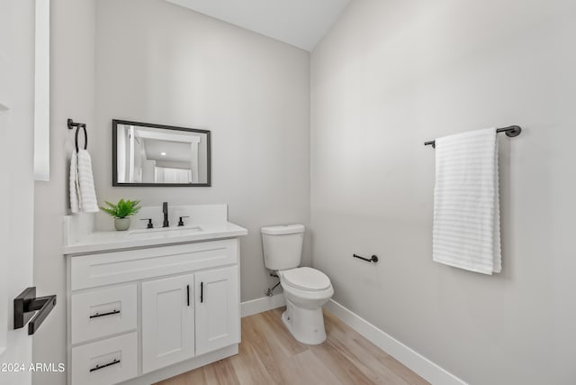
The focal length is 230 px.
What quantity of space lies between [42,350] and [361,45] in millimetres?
2649

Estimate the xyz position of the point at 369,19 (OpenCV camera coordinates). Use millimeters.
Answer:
(635, -1347, 1809)

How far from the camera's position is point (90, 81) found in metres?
1.59

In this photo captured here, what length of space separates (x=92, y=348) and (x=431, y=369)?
6.28 feet

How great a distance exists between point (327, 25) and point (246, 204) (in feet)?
6.10

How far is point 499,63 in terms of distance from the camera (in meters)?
1.12

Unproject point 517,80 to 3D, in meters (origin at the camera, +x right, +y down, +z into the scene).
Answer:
(1.05, -0.51, 1.06)

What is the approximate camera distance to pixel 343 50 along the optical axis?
208 centimetres

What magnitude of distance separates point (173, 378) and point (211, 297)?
524 millimetres

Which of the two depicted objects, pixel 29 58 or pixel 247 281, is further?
pixel 247 281

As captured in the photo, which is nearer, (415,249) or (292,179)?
(415,249)

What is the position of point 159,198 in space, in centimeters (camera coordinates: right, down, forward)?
(-103, 5, 187)

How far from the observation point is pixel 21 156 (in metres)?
0.50

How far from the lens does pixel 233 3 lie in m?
1.94

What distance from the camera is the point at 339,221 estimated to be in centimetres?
213

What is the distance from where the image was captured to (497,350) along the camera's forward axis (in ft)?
3.70

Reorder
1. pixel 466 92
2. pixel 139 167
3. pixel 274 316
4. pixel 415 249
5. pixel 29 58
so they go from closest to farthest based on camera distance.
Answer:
pixel 29 58 → pixel 466 92 → pixel 415 249 → pixel 139 167 → pixel 274 316

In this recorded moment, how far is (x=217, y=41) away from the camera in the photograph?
2.09m

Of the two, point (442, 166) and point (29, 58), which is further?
point (442, 166)

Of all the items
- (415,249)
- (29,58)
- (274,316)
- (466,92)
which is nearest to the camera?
(29,58)

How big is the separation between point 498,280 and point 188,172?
7.01 ft

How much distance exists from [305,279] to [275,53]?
85.7 inches

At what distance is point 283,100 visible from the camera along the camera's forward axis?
2.40 metres
